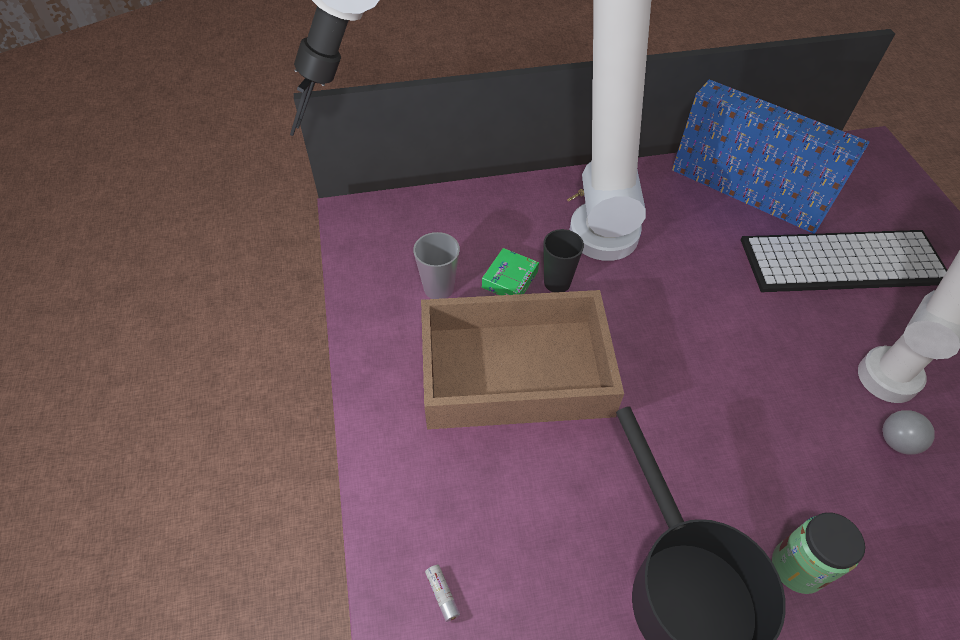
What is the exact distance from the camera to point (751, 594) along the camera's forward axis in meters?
0.895

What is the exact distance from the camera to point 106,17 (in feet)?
9.818

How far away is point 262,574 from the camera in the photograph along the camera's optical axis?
5.189ft

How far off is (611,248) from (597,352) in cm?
22.9

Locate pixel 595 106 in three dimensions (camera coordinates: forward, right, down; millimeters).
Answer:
(1034, 180, -332)

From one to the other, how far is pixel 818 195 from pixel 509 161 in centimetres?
64.4

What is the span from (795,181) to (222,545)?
4.961 feet

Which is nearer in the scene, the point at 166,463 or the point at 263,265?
the point at 166,463

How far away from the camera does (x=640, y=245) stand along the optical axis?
1.277 m

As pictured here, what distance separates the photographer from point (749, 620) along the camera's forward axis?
0.879m

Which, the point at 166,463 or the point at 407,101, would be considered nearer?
the point at 407,101

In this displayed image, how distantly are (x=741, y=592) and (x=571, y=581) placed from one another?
22.9 cm

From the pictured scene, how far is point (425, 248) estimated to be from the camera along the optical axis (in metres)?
1.161

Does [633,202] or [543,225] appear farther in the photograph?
[543,225]

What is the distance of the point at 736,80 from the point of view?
1.464 meters

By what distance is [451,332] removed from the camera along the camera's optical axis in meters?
1.149

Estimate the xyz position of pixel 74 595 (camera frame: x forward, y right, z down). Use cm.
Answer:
(155.0, -94.6, 64.3)
